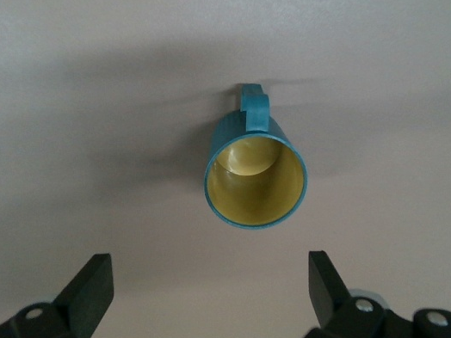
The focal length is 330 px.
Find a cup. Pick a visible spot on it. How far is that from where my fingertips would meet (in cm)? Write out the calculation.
Where the fingertips would meet: pixel (212, 256), depth ≈ 16.4 cm
Cup: pixel (256, 172), depth ≈ 35.1 cm
Forward = object depth - fingertip depth = 35.1 - 16.4 = 18.7 cm
Right of the fingertips ≈ 3.3 cm
Down from the fingertips ≈ -2.1 cm
Straight-line distance = √(forward² + right² + down²) = √(18.7² + 3.3² + (-2.1)²) = 19.1 cm
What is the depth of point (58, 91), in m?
0.33
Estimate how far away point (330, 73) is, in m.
0.33
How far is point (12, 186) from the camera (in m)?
0.36
